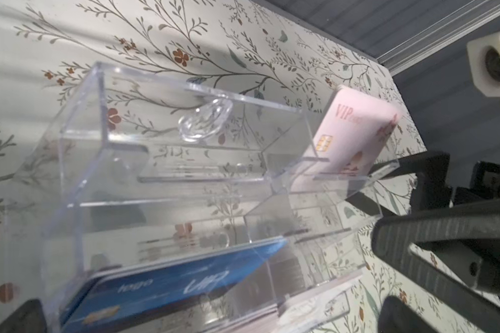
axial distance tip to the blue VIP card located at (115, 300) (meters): 0.010
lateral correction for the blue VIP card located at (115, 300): left
